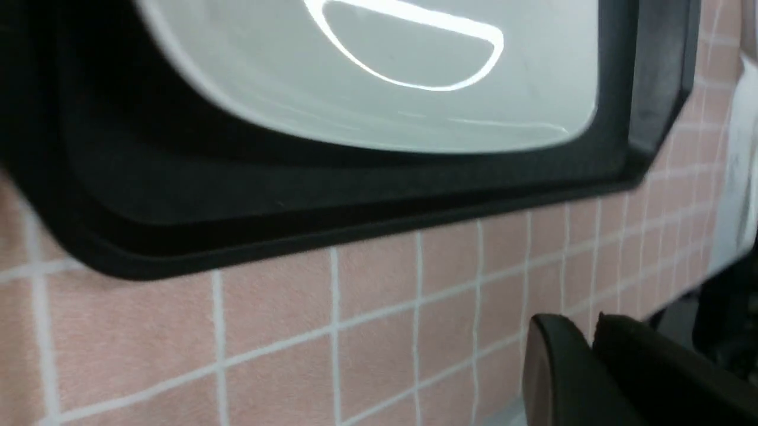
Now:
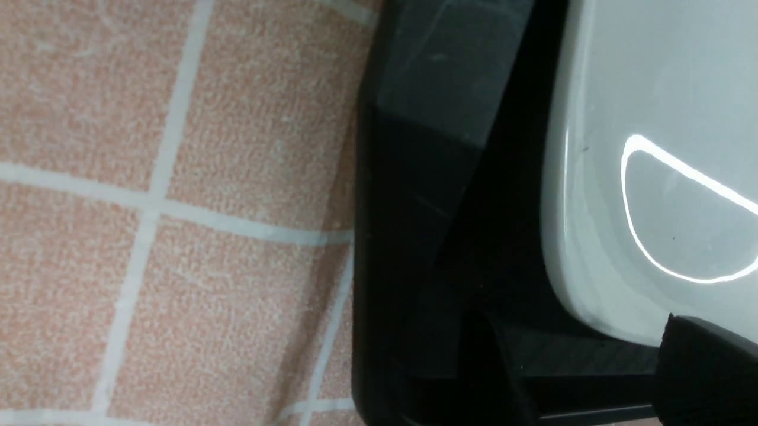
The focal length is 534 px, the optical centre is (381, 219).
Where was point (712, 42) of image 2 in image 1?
out of view
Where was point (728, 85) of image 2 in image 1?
out of view
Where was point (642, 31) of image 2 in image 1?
out of view
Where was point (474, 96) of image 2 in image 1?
out of view
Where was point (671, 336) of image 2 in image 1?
on the gripper
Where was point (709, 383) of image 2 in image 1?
on the gripper
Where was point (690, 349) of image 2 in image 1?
on the gripper
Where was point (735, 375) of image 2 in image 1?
on the gripper
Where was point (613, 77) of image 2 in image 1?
out of view
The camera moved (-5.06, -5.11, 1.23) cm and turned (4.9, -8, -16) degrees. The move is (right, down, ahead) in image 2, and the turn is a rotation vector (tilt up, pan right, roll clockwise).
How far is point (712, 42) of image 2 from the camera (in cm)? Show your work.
Match in image 1: out of view, so can't triangulate
Depth by eye ≈ 16.0 cm
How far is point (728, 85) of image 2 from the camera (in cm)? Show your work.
Match in image 1: out of view, so can't triangulate
Depth by eye ≈ 17.0 cm
